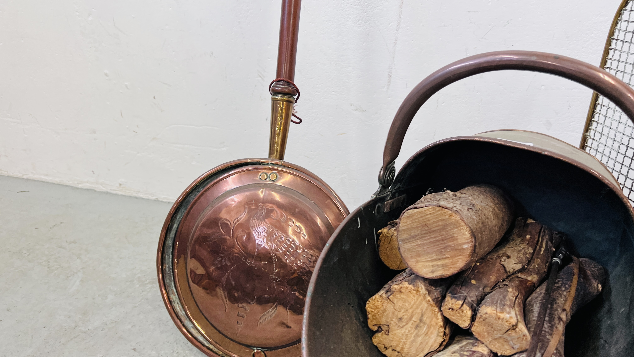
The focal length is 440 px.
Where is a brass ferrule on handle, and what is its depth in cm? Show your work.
Pixel: (279, 124)
Edge pixels: (276, 158), (283, 94)
Span in pixels = √((283 − 276)² + (158 − 94)²) = 64 px
Physical span ≈ 10.6 cm
Depth = focal length × physical span ÷ span in pixels = 440 × 10.6 ÷ 64 = 72.9 cm
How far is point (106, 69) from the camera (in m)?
1.019
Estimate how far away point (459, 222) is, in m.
0.464
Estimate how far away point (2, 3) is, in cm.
99.1
